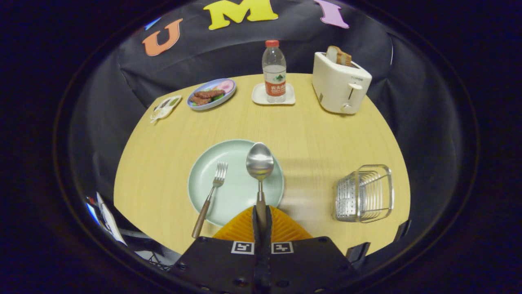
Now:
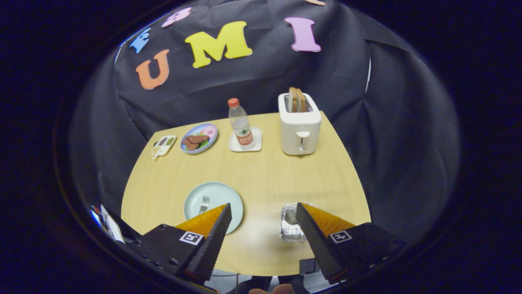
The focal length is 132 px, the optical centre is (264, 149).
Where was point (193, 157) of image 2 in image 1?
[203, 114]
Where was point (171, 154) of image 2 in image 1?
[175, 114]
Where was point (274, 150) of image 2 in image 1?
[311, 106]
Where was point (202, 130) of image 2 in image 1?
[216, 86]
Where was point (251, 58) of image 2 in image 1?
[276, 22]
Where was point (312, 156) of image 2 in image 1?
[354, 117]
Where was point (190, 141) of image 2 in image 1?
[200, 96]
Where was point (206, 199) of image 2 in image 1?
[223, 167]
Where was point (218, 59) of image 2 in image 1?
[239, 21]
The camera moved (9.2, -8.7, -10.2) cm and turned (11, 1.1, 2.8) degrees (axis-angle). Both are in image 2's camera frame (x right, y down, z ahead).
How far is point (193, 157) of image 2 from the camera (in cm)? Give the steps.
In image 1: (203, 114)
Lens distortion: too large to triangulate
Estimated depth ≈ 52.0 cm
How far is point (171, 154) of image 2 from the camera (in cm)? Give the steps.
In image 1: (175, 114)
Lens distortion: too large to triangulate
Estimated depth ≈ 55.3 cm
